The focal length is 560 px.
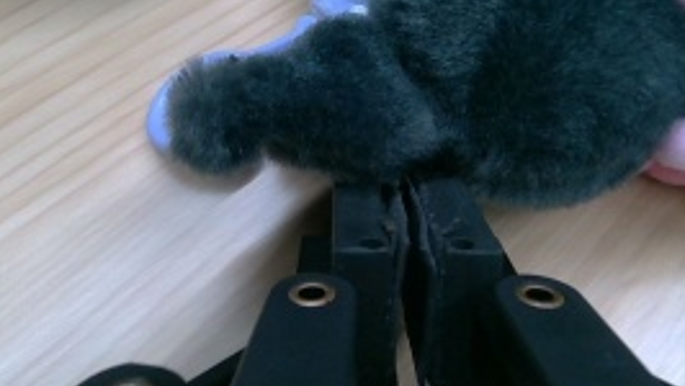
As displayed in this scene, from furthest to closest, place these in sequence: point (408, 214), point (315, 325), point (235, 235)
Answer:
point (235, 235) → point (408, 214) → point (315, 325)

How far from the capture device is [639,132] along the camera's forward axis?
0.102 meters

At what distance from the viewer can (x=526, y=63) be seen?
101mm

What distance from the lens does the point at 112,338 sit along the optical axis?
0.347 ft

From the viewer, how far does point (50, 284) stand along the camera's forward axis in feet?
0.360

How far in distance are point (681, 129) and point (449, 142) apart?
5.0cm

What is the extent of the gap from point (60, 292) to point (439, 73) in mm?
84

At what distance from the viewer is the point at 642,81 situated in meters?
0.099

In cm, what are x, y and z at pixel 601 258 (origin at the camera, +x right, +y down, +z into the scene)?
(5.4, 1.4, 11.8)

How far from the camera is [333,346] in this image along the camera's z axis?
0.061m

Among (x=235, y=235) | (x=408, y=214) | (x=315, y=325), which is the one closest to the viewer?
(x=315, y=325)

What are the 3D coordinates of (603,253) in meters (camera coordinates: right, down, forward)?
(0.055, 0.013, 0.118)

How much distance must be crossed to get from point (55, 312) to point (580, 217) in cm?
10.9

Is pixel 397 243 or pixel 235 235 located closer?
pixel 397 243

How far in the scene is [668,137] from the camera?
0.353 ft

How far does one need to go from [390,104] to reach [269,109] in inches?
0.85

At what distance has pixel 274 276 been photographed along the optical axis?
113mm

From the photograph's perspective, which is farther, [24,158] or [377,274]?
[24,158]

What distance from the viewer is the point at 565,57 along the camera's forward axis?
0.327ft

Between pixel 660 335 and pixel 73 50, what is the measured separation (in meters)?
0.146

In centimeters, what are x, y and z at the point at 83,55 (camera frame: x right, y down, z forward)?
(-6.3, -3.4, 13.5)

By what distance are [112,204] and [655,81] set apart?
10.9 cm

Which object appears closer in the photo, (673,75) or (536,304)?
(536,304)
